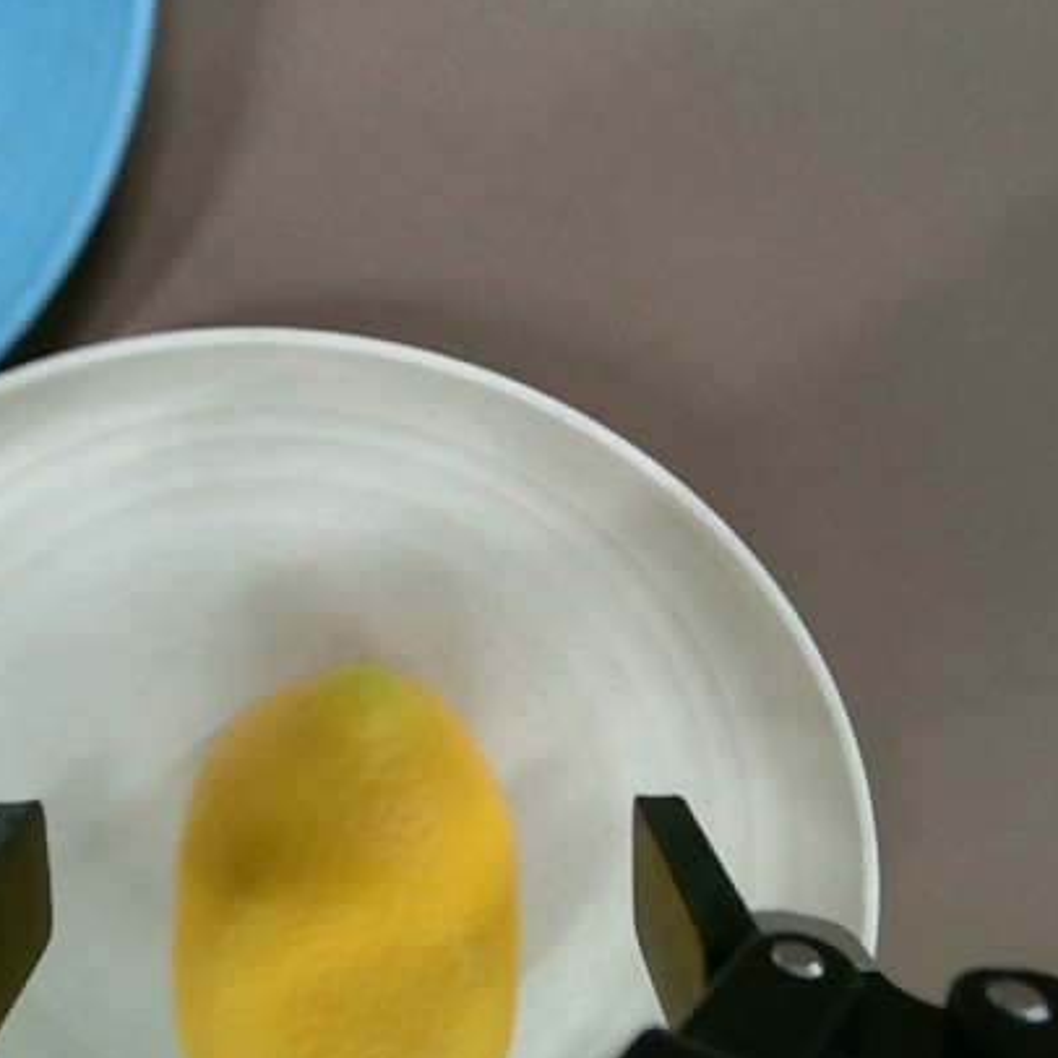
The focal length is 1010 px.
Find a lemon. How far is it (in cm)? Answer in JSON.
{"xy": [337, 908], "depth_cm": 15.2}
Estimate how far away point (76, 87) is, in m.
0.17
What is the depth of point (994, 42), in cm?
18.7
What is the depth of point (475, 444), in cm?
17.7
